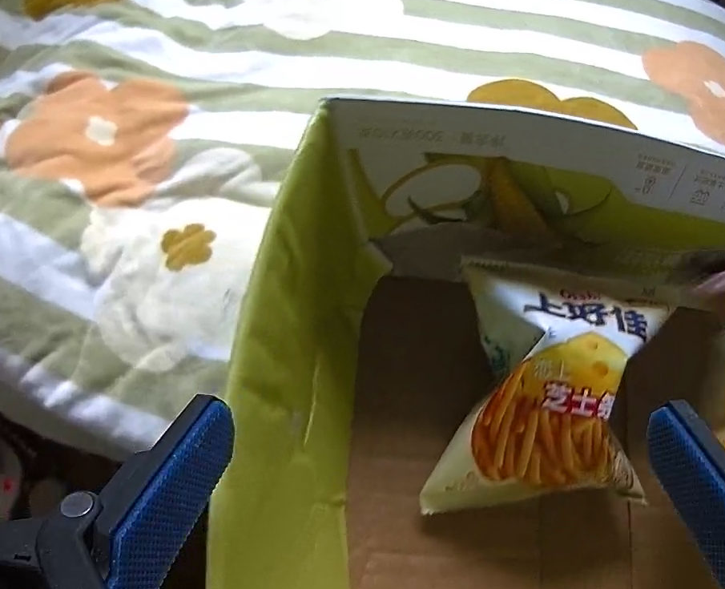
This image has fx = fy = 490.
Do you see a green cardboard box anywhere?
yes
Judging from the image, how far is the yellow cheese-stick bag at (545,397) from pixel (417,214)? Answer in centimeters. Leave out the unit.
11.6
